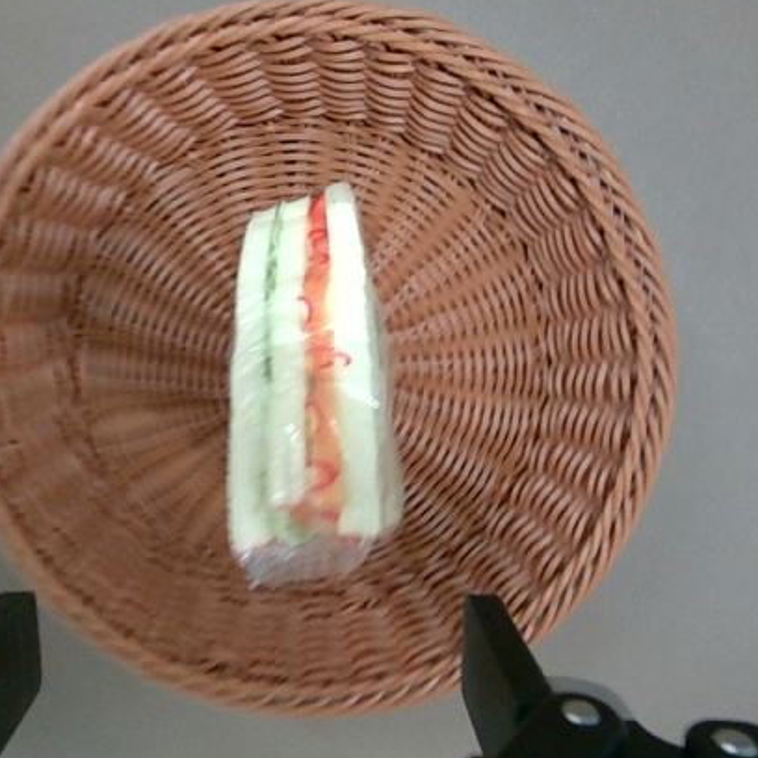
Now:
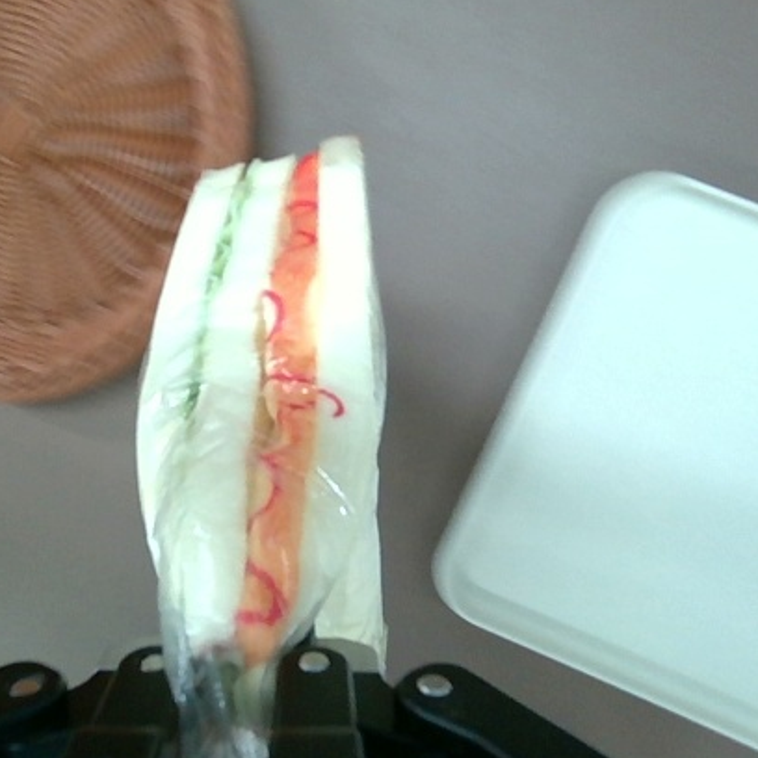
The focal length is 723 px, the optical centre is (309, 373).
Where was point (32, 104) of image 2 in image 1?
hidden
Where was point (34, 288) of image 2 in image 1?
hidden
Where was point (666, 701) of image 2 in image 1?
out of view
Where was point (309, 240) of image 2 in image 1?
moved
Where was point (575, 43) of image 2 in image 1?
out of view
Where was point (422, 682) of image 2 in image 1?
on the gripper
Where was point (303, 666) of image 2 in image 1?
on the gripper
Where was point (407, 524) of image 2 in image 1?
out of view
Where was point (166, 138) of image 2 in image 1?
[492, 450]
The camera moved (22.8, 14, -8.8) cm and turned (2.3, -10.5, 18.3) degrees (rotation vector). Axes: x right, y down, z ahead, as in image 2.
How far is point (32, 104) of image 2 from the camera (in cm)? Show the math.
Match in image 1: hidden, so can't triangulate
Depth by eye: about 41.1 cm
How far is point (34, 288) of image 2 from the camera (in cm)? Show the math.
Match in image 1: hidden, so can't triangulate
Depth by eye: about 42.9 cm
